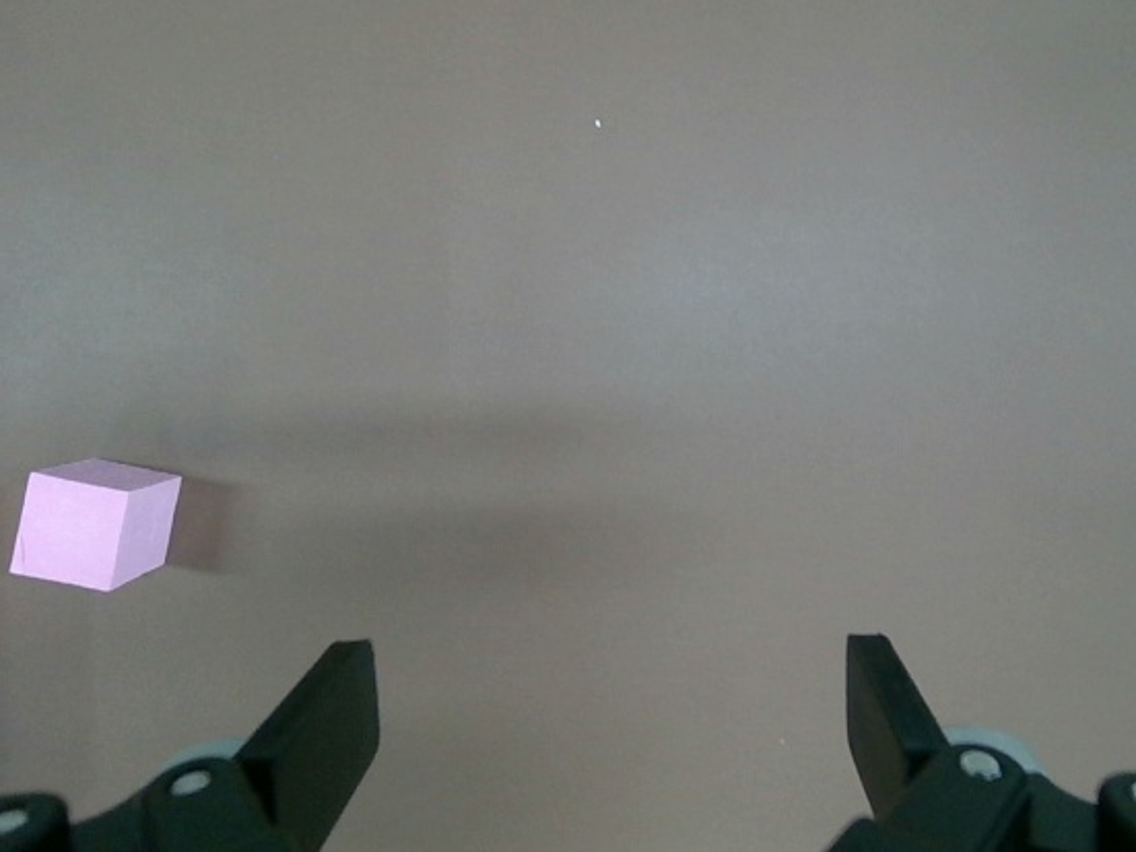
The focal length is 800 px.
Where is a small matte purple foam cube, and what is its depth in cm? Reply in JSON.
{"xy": [97, 516], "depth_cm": 48.2}
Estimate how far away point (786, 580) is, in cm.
56.1
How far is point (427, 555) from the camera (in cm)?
54.9
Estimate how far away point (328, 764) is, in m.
0.13
